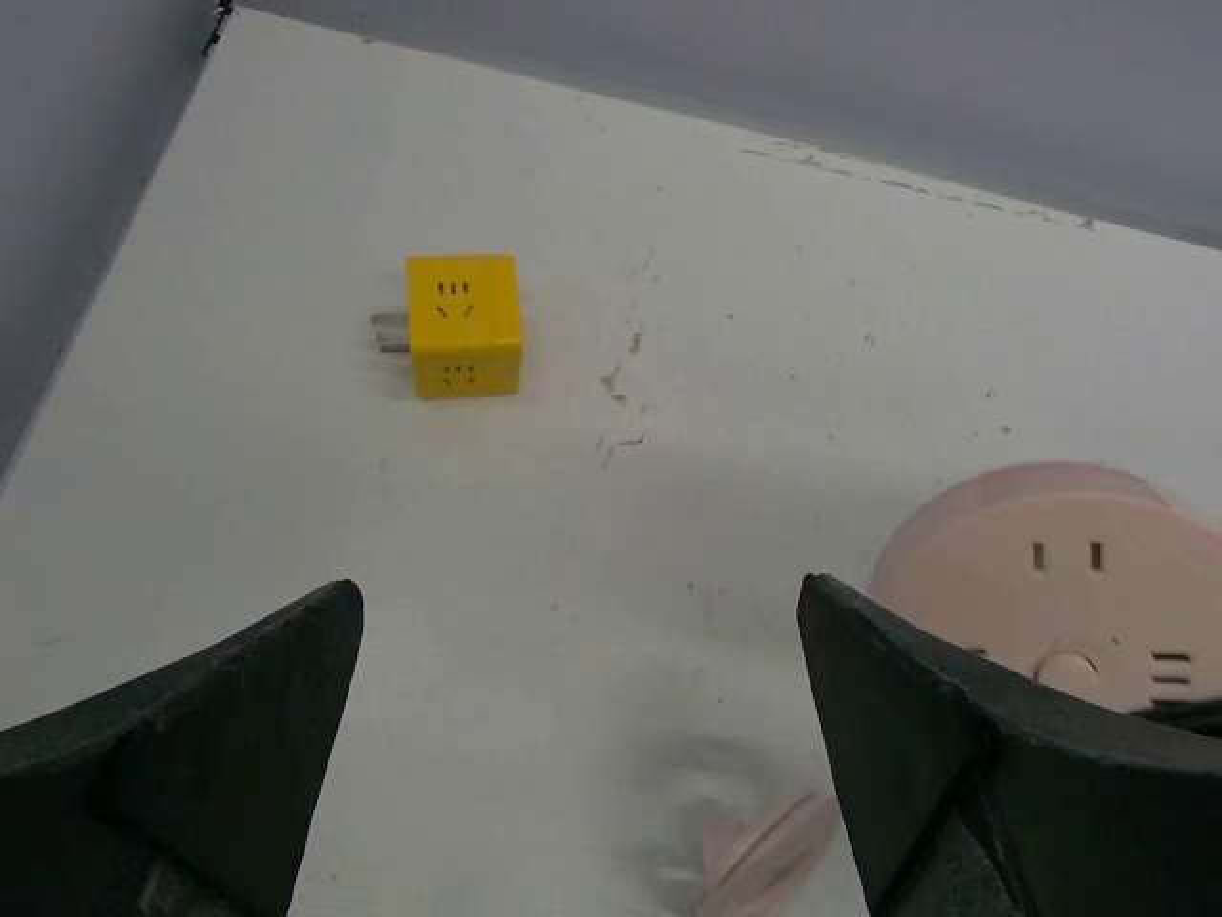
Q1. Hey, how wide's the yellow cube socket?
a) 0.028 m b) 0.057 m c) 0.040 m d) 0.082 m
A1. b

